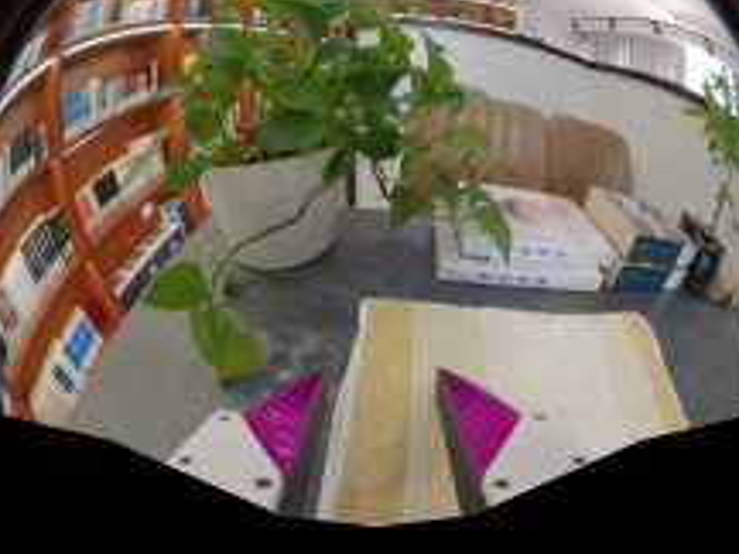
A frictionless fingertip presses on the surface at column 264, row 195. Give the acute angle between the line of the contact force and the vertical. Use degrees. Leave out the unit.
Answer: 76
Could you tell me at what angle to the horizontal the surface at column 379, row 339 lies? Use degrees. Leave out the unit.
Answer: 3
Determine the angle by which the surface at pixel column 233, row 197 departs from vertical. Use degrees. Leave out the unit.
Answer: 14
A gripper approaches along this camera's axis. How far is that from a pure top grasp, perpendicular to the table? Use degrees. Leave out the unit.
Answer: 49
